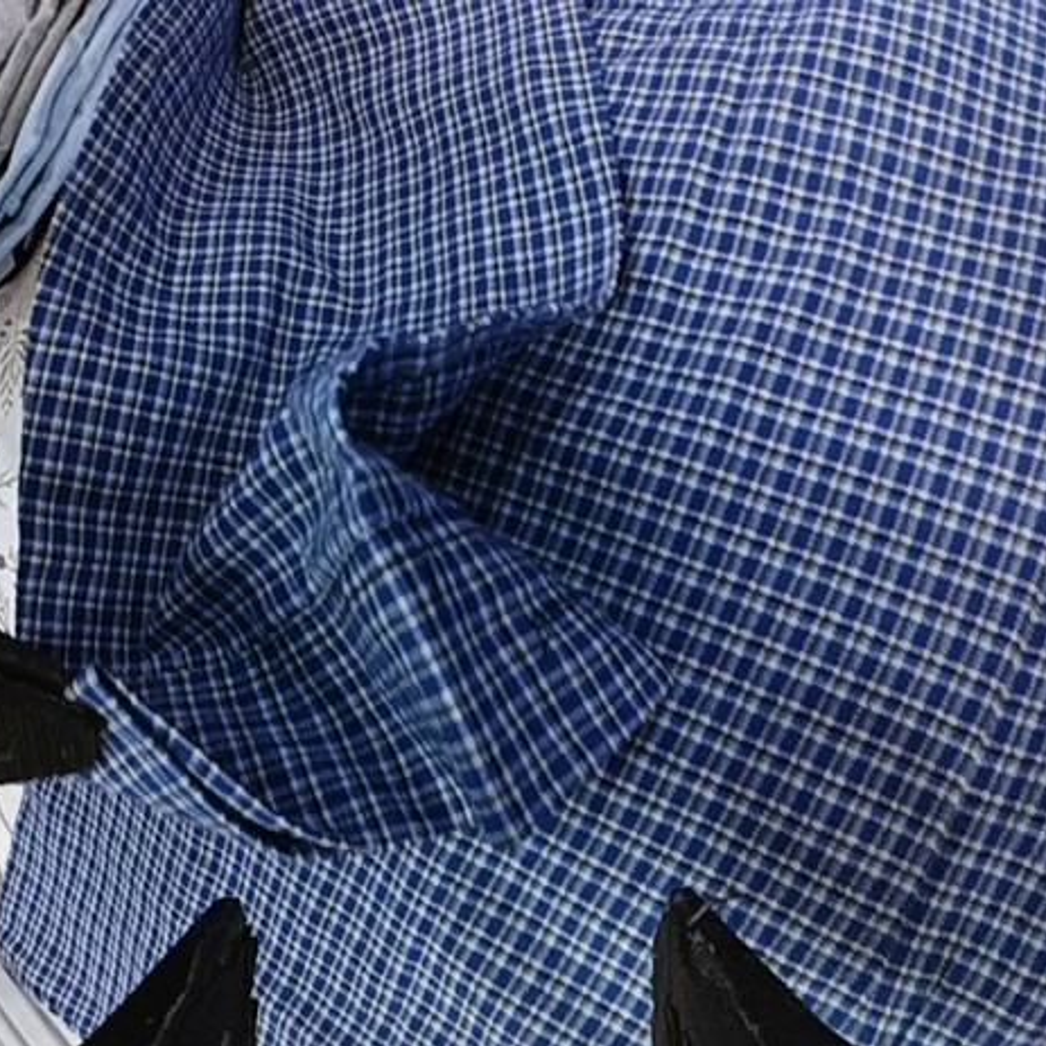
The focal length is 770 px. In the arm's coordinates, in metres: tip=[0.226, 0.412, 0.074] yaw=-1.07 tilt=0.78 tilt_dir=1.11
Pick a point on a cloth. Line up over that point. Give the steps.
Cloth: at (590, 446)
Where the gripper would land: (597, 842)
Error right in the image ~ 0.003 m
Error up in the image ~ 0.080 m
Image right, in the arm's axes = (cos(yaw), sin(yaw)) = (cos(-1.07), sin(-1.07)) = (0.480, -0.877)
Image up, in the arm's axes = (-sin(yaw), cos(yaw)) = (0.877, 0.480)
Move = error right * image right + error up * image up = 0.003 * (0.480, -0.877) + 0.080 * (0.877, 0.480) = (0.072, 0.036) m
Goal = tip + move = (0.226, 0.412) + (0.072, 0.036) = (0.298, 0.448) m
Length of the move = sqrt(0.072**2 + 0.036**2) = 0.080 m
Lined up to begin with (within 0.02 m)? 0.080 >= 0.02, so no
